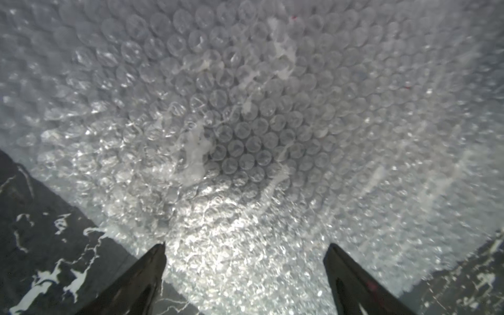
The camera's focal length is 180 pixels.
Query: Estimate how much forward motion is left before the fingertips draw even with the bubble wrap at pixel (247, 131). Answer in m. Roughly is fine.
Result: 0.04 metres.
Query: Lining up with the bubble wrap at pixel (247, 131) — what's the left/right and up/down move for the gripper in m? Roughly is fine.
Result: Right: 0.00 metres, up: 0.05 metres.
